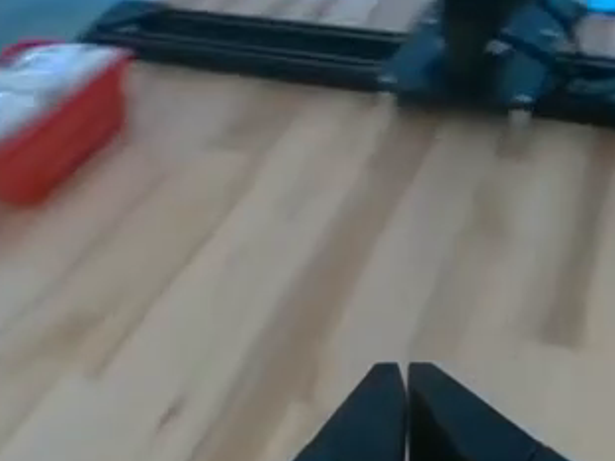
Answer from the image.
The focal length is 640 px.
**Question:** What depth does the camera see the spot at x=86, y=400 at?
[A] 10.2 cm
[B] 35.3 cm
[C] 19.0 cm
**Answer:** B

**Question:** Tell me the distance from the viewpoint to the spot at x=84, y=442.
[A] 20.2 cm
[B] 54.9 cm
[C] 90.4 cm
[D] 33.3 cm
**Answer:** D

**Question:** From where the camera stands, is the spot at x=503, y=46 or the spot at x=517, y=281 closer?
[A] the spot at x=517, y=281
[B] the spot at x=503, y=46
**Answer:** A

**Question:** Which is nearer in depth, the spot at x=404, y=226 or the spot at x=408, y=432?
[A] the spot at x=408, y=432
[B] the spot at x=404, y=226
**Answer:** A

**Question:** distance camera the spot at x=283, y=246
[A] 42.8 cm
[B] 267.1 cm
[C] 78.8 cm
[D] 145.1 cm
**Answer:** A

